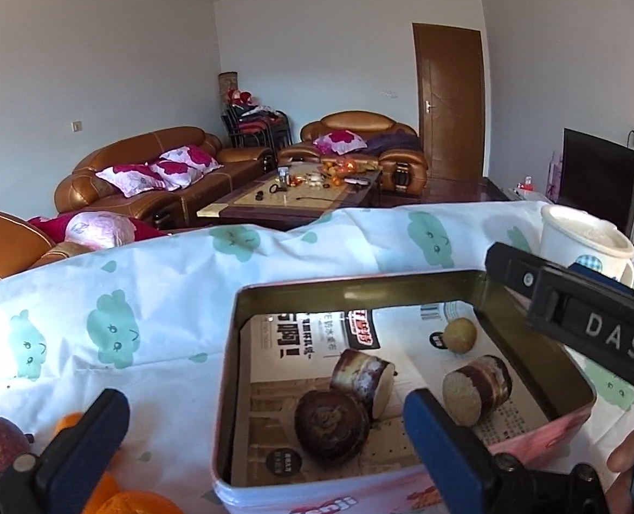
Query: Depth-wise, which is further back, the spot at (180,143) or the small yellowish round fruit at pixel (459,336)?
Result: spot at (180,143)
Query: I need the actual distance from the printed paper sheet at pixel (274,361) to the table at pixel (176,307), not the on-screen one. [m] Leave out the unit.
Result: 0.087
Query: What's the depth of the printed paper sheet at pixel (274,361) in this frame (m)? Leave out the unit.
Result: 0.219
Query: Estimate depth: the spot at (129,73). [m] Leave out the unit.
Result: 2.512
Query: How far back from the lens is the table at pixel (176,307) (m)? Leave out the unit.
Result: 0.235
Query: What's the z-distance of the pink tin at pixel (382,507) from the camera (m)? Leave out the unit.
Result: 0.113
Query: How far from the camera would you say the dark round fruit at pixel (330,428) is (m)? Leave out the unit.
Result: 0.145
